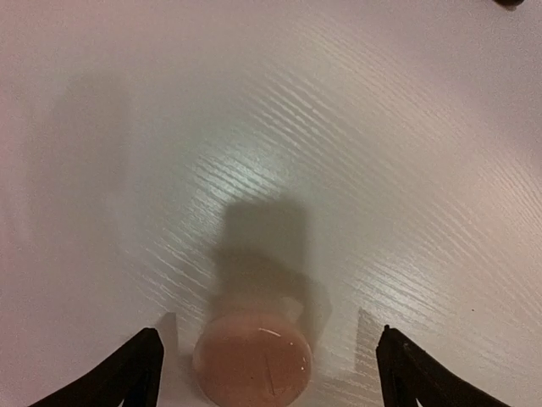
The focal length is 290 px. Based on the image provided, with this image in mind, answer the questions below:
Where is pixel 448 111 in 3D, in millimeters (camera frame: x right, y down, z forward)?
(97, -48, 131)

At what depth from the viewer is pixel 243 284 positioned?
121 millimetres

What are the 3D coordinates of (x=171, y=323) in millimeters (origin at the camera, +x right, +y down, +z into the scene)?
(-44, 56, 118)

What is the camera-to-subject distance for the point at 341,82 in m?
0.127

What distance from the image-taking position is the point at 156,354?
0.090 meters

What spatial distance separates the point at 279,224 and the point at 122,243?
0.071 metres

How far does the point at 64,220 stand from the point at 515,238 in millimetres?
252

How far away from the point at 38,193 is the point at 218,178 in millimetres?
97

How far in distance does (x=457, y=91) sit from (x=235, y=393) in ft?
0.607

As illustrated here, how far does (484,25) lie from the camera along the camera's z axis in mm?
137

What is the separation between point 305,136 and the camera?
4.92 inches

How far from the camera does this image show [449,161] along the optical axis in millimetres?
129

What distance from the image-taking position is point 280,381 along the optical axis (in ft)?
0.310

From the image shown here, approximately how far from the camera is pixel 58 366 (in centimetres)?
11.2
